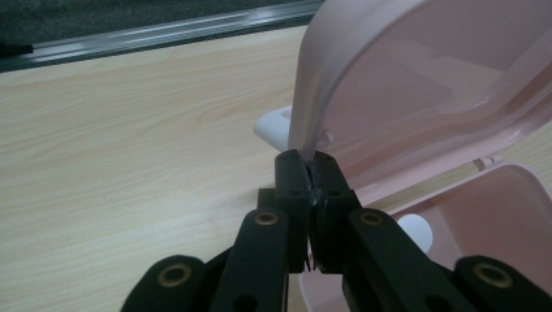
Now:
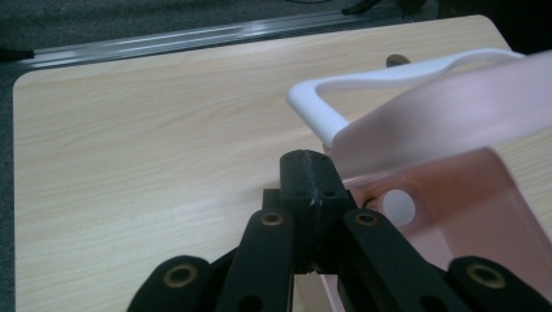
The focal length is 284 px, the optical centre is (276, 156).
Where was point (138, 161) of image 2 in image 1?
[118, 172]
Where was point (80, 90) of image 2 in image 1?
[54, 93]
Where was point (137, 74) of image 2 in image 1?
[117, 74]
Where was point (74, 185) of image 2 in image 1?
[48, 199]
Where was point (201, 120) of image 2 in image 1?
[187, 124]
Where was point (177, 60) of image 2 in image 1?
[162, 56]
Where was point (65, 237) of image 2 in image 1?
[37, 258]
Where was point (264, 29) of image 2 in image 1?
[271, 16]
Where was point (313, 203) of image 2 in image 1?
on the gripper
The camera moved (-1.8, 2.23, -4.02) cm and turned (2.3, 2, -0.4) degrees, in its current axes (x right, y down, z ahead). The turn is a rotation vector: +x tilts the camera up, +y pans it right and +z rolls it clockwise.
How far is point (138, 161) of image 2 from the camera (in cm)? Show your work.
In image 1: (118, 172)
Lens distortion: small
Without the rotation = (118, 172) rotated by (-2.3, -2, 0.4) degrees = (104, 183)
Parallax in x = 104 - 138 = -34 px
Pixels from centre = 104 - 276 = -172 px
Depth = (focal length * move right - pixels from centre * move ahead) / parallax = (284 * (-1.8) - (-172) * (-4.02)) / (-34) = (-511.2 - 691.44) / (-34) = -1202.64 / (-34) = 35.4 cm
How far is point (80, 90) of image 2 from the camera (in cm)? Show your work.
In image 1: (54, 93)
Lens distortion: small
Without the rotation = (54, 93) rotated by (-2.3, -2, 0.4) degrees = (40, 102)
Parallax in x = 40 - 80 = -40 px
Pixels from centre = 40 - 276 = -236 px
Depth = (focal length * move right - pixels from centre * move ahead) / parallax = (284 * (-1.8) - (-236) * (-4.02)) / (-40) = (-511.2 - 948.72) / (-40) = -1459.92 / (-40) = 36.5 cm
